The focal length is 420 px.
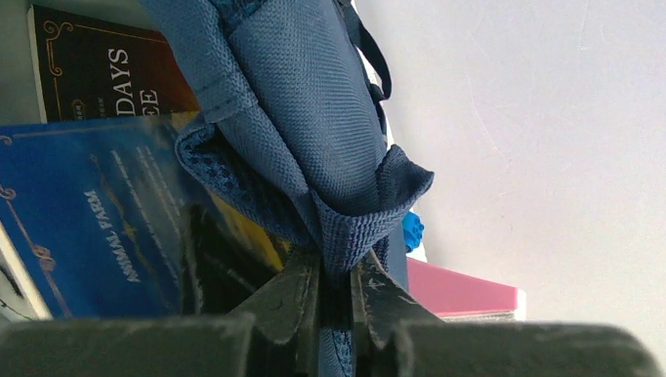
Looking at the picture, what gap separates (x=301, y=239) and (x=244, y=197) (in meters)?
0.02

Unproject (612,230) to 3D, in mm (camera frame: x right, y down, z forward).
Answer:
(409, 62, 597)

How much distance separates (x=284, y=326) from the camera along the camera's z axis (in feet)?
0.23

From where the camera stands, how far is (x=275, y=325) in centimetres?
7.3

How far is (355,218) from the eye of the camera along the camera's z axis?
0.351ft

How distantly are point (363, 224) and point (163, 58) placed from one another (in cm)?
27.0

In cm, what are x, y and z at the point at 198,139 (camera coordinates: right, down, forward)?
(-3.7, -1.3, 11.6)

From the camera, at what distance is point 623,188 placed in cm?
56.8

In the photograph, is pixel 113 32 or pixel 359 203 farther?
pixel 113 32

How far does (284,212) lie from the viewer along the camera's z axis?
0.398ft

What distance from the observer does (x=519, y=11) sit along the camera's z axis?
0.55 m

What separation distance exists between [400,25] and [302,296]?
2.037ft

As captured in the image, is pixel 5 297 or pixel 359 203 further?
pixel 5 297

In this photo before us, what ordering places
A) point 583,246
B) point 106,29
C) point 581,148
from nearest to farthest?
1. point 106,29
2. point 581,148
3. point 583,246

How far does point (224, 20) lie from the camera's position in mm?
101

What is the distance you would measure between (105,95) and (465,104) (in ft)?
1.65

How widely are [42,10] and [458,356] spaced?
0.31 meters

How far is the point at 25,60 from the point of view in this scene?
0.25 m

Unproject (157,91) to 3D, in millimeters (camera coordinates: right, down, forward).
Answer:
(-128, -71, 310)

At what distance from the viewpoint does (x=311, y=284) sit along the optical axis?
0.10 meters

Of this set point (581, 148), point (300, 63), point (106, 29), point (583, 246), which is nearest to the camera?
point (300, 63)

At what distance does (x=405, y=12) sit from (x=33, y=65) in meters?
0.51

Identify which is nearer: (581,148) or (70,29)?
(70,29)
